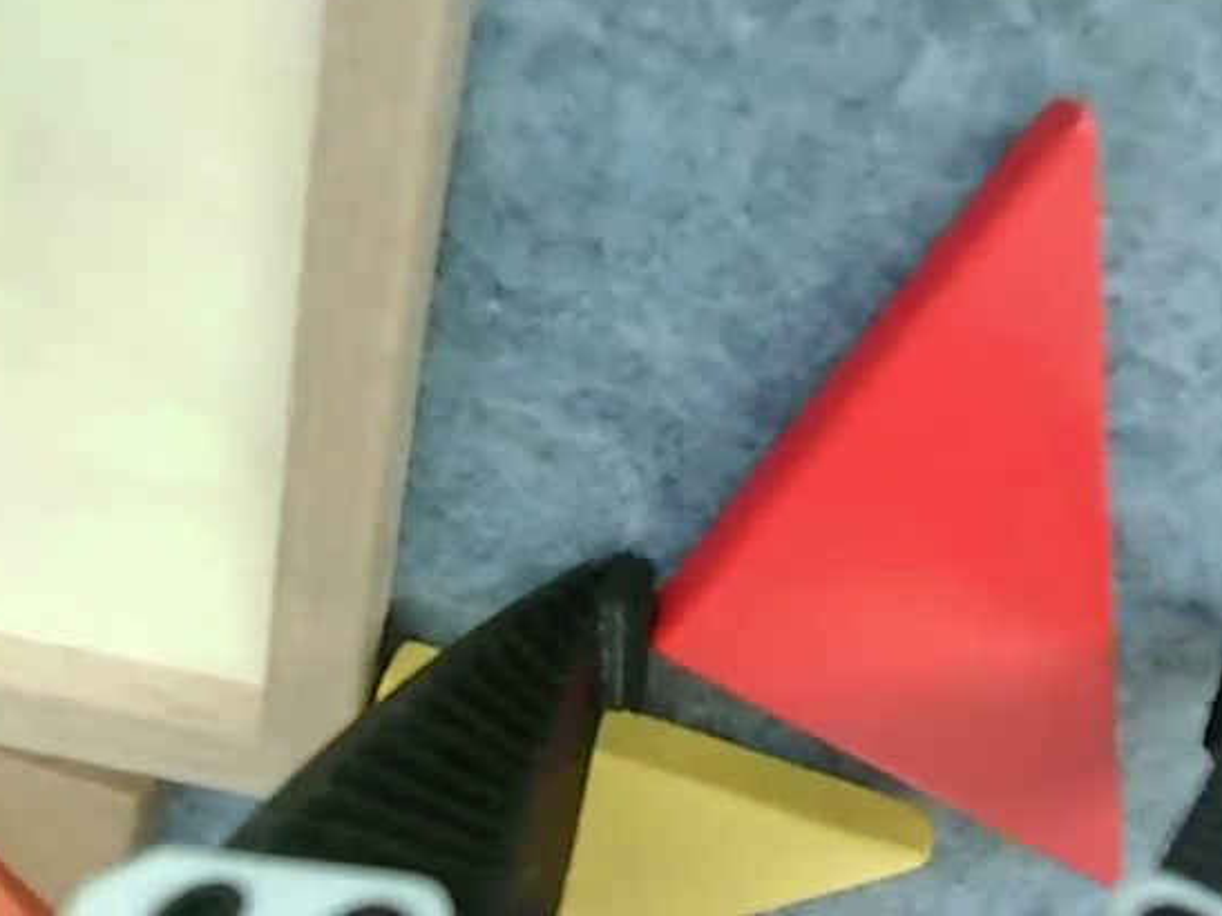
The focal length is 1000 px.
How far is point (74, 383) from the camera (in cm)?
10.4
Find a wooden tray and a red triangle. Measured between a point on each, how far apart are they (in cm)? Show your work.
Wooden tray: pixel (220, 32), depth ≈ 8.9 cm
Red triangle: pixel (899, 590), depth ≈ 10.3 cm
Gap across the image ≈ 8.2 cm
Depth gap = 10.3 - 8.9 = 1.4 cm
Straight-line distance = √(gap across the image² + depth gap²) = √(8.2² + 1.4²) = 8.3 cm
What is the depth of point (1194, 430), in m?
0.10
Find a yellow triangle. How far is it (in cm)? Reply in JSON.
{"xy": [700, 825], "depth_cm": 11.8}
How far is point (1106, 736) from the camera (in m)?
0.11
